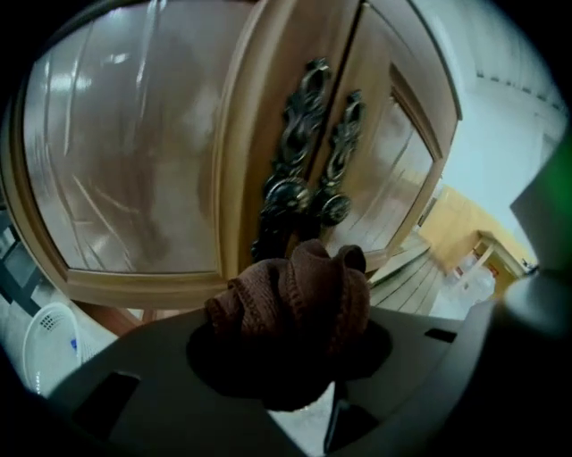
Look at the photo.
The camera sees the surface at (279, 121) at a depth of 7.9cm.
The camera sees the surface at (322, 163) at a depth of 10.5cm.
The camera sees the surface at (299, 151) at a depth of 9.4cm.
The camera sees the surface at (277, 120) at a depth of 7.9cm.
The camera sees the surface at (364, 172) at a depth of 10.8cm.
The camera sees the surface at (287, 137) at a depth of 8.7cm.
